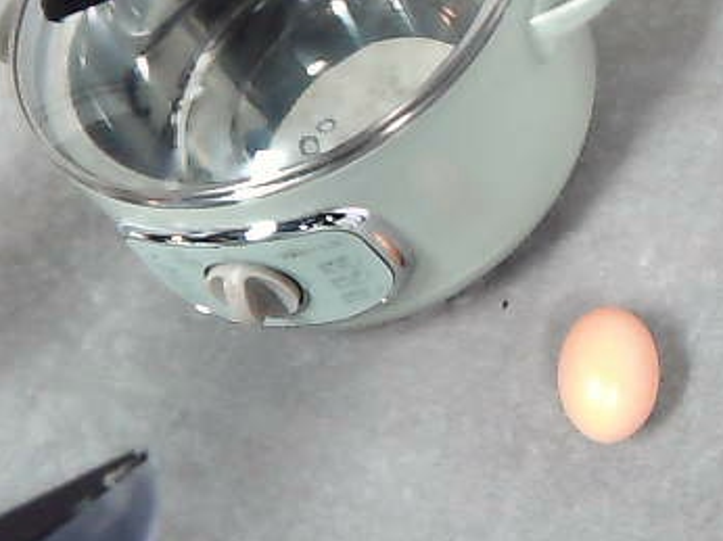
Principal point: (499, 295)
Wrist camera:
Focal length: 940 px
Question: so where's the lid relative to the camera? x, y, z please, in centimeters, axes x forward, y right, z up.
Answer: [50.6, -14.2, 11.7]

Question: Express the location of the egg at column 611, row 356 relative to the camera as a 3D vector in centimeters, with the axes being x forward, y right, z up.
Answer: [38.7, 4.6, -2.5]

